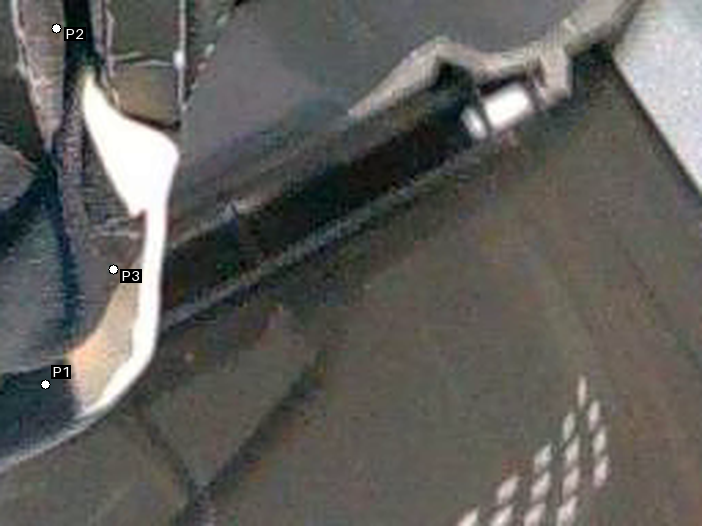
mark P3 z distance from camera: 11 centimetres
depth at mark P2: 8 centimetres
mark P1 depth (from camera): 13 centimetres
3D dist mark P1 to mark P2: 5 centimetres
